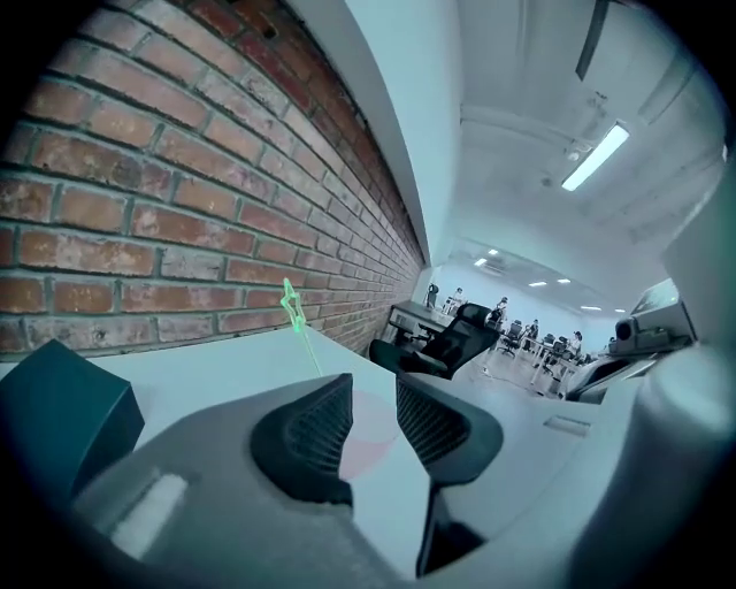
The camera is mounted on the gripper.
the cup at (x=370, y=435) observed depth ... 0.150 meters
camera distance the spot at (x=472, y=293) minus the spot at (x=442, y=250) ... 2.420 meters
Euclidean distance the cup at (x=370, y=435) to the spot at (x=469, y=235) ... 3.130 meters
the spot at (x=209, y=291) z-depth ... 0.259 meters
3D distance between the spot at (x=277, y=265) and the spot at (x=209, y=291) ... 0.165 meters
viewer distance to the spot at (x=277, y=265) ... 0.390 meters
